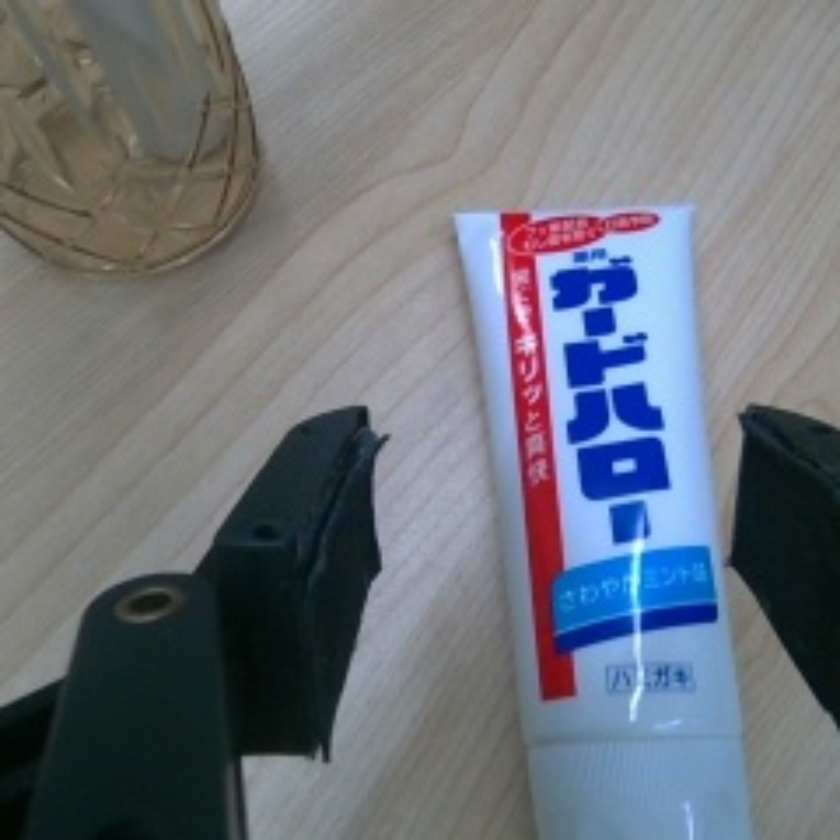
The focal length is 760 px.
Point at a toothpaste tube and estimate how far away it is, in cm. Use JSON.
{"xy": [575, 274], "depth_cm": 17.5}
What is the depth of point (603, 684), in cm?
14.3
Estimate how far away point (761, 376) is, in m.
0.189
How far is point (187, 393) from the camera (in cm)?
18.5
